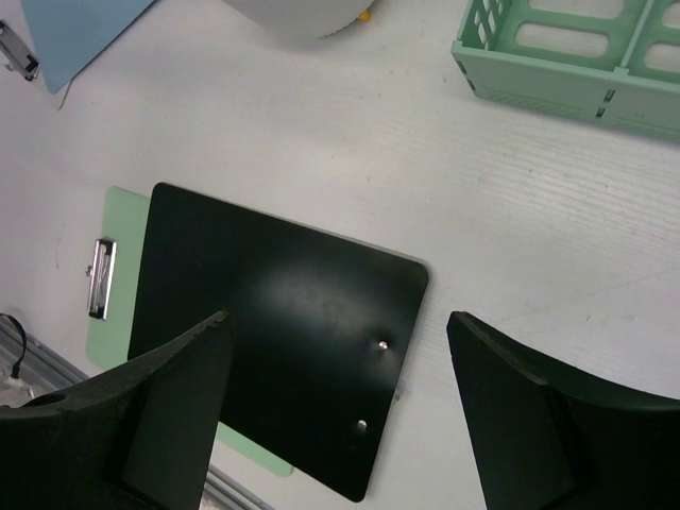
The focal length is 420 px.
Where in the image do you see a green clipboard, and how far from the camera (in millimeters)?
[122,218], 467 millimeters

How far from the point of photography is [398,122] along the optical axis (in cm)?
32.7

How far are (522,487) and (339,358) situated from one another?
0.275 metres

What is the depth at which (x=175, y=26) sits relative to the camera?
413 millimetres

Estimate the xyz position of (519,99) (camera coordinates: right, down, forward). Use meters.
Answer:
(0.114, -0.104, 0.271)

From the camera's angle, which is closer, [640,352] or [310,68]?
[640,352]

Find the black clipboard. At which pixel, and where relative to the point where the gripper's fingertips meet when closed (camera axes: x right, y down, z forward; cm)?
(277, 330), offset (-6.0, 4.4, 23.6)

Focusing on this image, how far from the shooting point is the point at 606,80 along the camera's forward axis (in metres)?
0.196

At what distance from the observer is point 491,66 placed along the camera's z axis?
0.745 ft

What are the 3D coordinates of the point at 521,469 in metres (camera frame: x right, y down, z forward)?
(0.038, 0.045, 0.089)

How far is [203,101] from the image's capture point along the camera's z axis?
40.6 cm

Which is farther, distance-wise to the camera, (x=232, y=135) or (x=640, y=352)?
(x=232, y=135)

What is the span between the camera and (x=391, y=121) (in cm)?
32.9

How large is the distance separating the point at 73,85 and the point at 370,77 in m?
0.376

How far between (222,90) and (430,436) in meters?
0.360

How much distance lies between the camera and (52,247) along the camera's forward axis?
0.528 m

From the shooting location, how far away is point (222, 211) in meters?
0.403

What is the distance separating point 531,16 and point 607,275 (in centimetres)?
18.1

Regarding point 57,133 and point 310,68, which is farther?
point 57,133
